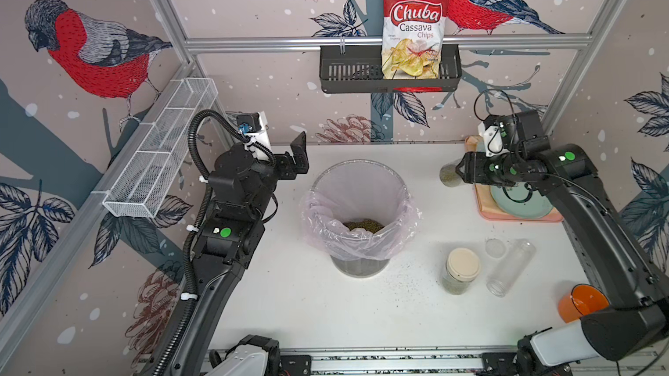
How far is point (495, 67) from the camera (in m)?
1.059
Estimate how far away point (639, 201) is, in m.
0.816
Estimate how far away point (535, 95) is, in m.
1.122
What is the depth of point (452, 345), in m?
0.796
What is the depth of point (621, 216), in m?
0.871
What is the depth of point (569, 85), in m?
1.067
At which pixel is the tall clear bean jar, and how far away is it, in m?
(496, 285), 0.850 m
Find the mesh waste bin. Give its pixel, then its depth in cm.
(364, 267), 85.0 cm
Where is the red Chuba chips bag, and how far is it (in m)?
(411, 48), 0.890 m
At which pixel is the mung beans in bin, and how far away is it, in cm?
(368, 224), 99.7 cm
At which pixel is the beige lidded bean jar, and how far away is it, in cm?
(463, 265), 77.1 cm
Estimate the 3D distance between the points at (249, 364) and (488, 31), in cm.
104.4
